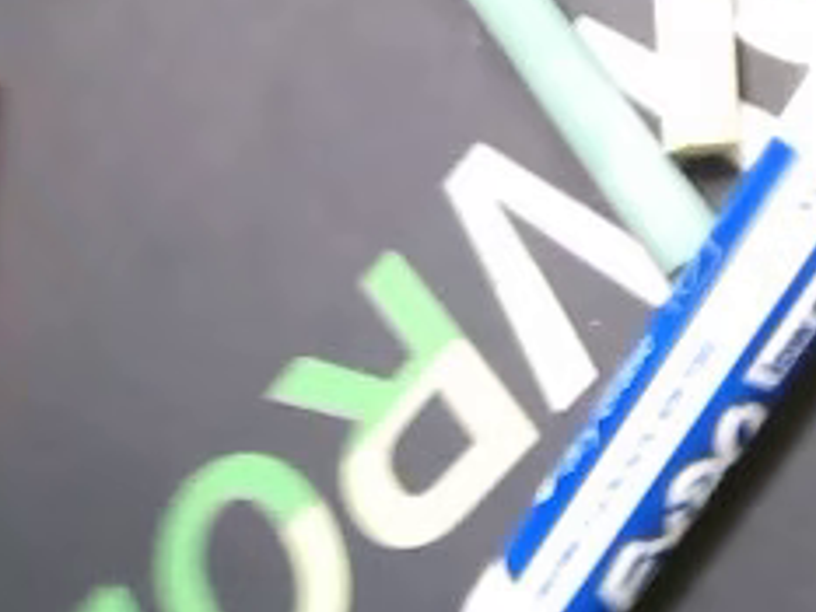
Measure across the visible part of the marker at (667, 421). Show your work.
Real size ≈ 1.6 cm
Edge pixels: (610, 381), (727, 464)
Size in pixels = √((727 - 610)² + (464 - 381)²) = 143 px
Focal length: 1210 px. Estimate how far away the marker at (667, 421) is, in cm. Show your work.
Distance from the camera = focal length × real size / size in pixels = 1210 × 1.6 / 143 = 13.5 cm
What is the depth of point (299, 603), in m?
0.192
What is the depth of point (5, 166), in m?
0.242
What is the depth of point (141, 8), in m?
0.223
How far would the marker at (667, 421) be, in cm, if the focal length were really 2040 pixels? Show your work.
Distance from the camera = focal length × real size / size in pixels = 2040 × 1.6 / 143 = 22.8 cm
